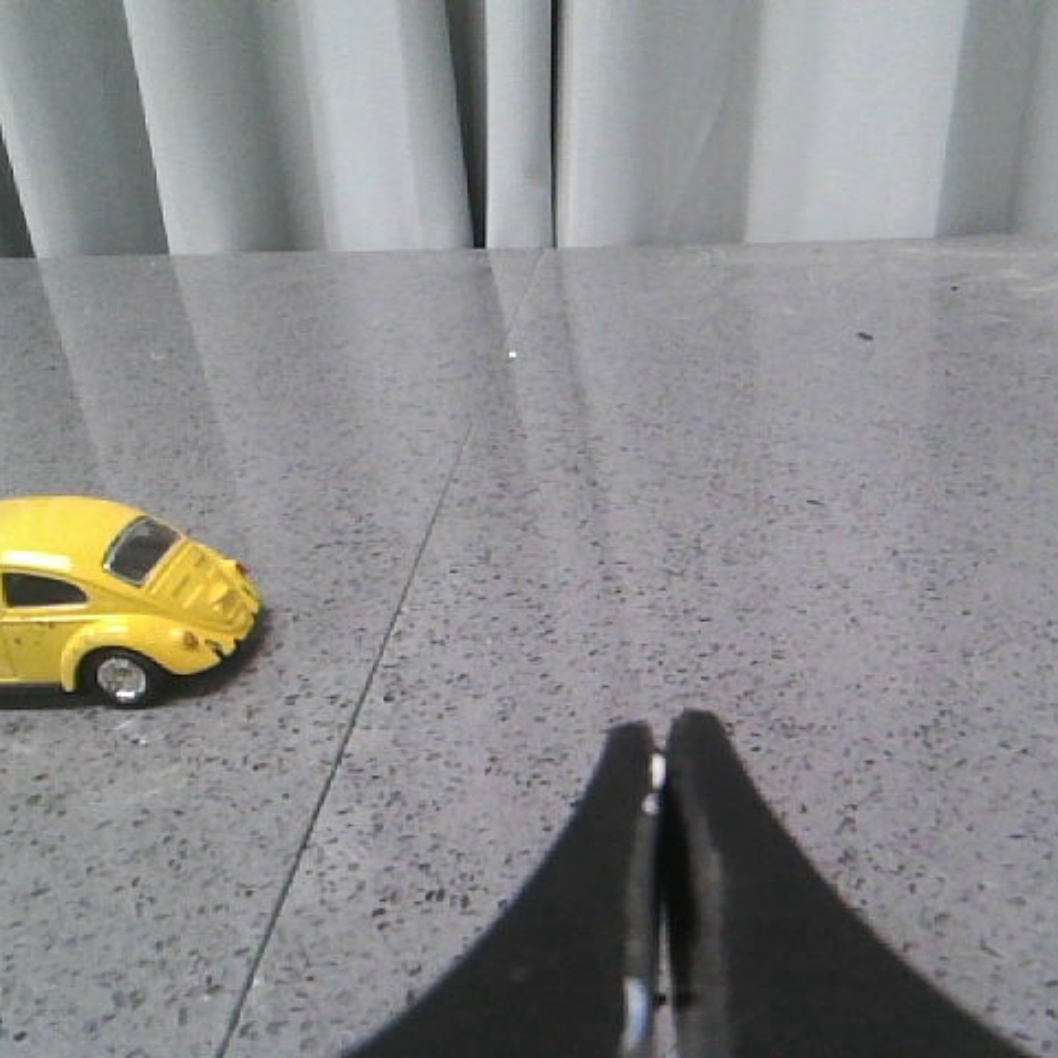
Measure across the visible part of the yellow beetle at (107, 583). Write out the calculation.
Physical size ~ 4.7 cm
Opposite edges: (93, 690), (119, 502)
Size in the image = sqrt((119 - 93)**2 + (690 - 502)**2) = 190 px
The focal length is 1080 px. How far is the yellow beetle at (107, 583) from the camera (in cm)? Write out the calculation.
Depth = focal length * physical size / size in the image = 1080 * 4.7 / 190 = 26.7 cm
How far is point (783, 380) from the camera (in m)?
0.456
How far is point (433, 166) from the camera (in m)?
0.649
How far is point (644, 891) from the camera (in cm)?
8.0
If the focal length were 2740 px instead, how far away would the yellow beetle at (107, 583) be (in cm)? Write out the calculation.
Depth = focal length * physical size / size in the image = 2740 * 4.7 / 190 = 67.8 cm
